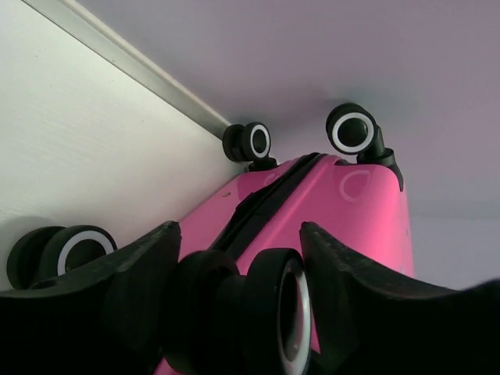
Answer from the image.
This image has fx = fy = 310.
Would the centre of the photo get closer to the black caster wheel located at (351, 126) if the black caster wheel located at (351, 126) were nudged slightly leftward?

yes

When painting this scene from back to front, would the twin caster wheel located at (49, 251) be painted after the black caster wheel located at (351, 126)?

yes

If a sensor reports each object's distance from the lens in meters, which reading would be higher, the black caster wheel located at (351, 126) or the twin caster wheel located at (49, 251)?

the black caster wheel

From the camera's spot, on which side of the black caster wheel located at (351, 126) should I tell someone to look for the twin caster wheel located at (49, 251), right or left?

left

